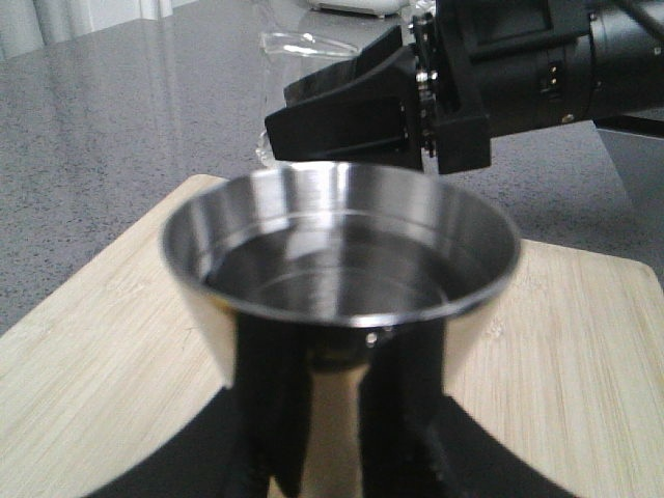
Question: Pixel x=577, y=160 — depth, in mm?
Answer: 446 mm

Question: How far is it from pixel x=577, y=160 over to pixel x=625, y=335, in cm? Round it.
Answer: 25 cm

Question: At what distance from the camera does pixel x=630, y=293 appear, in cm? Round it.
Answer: 26 cm

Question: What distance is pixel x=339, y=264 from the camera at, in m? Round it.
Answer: 0.10 m

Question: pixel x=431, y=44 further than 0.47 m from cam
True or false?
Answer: false

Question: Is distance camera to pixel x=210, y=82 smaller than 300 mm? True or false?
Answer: false

